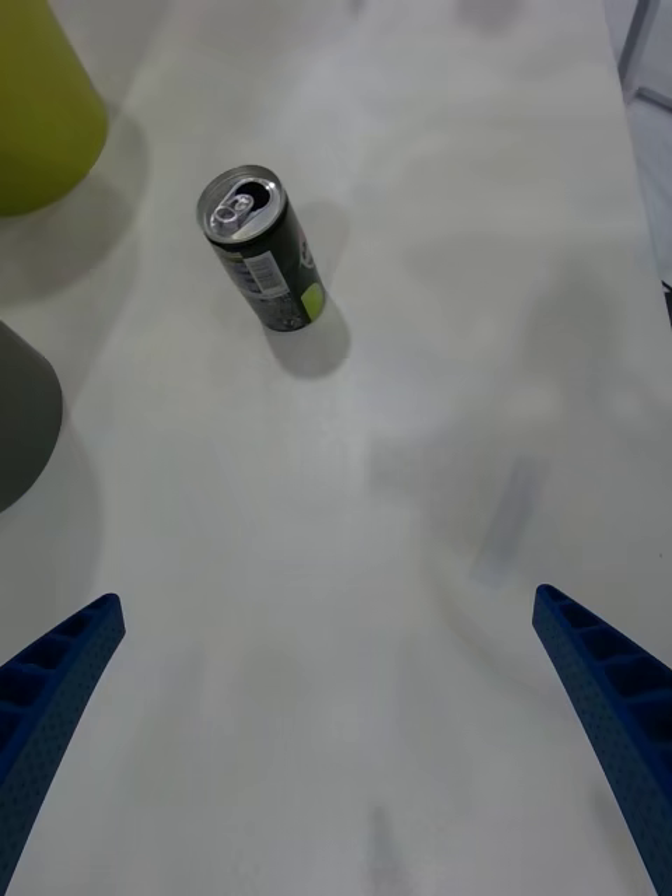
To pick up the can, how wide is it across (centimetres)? 5.1 centimeters.
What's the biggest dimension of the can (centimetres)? 10.9 centimeters.
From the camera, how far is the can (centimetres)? 30.1 centimeters.
